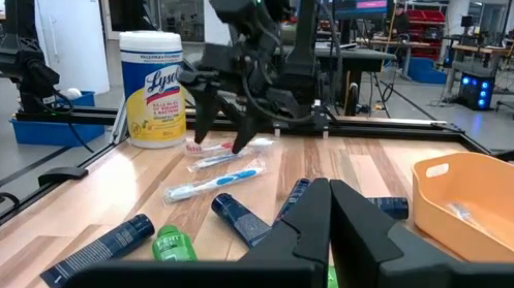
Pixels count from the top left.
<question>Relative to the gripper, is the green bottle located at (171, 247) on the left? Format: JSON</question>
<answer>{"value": true}</answer>
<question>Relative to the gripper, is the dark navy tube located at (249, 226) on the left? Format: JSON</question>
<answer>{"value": true}</answer>
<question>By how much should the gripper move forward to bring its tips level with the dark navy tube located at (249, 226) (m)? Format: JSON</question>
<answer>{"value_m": 0.232}</answer>
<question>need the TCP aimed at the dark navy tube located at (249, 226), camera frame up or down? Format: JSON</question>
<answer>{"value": "down"}</answer>
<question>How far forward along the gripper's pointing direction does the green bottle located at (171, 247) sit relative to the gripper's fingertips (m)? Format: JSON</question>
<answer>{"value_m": 0.180}</answer>
